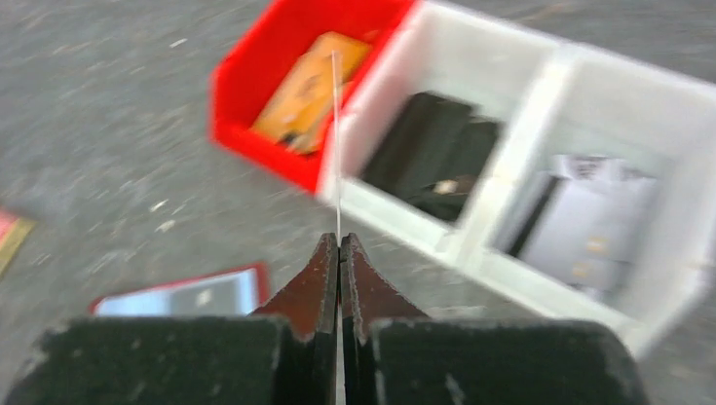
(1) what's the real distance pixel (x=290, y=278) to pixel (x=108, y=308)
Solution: About 0.158 m apart.
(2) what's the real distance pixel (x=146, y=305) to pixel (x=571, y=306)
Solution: About 0.323 m apart.
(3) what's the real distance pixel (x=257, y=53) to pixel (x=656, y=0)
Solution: About 0.387 m apart.
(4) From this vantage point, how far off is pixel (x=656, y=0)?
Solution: It's 0.412 m away.
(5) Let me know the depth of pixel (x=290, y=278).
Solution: About 0.349 m.
